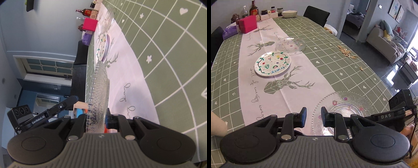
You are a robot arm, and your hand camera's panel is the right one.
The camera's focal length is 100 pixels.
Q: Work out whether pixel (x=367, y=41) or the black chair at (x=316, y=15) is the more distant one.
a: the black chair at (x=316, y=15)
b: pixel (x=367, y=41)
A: b
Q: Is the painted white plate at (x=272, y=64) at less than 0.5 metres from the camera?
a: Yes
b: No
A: a
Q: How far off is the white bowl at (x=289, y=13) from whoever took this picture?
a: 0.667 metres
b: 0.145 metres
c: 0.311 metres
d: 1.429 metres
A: a
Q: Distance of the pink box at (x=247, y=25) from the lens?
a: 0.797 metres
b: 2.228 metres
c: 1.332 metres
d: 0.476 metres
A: d
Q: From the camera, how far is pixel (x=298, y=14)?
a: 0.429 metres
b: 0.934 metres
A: b
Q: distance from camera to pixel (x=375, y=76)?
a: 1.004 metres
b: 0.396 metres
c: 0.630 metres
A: b
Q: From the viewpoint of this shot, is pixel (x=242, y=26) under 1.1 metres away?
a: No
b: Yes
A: b
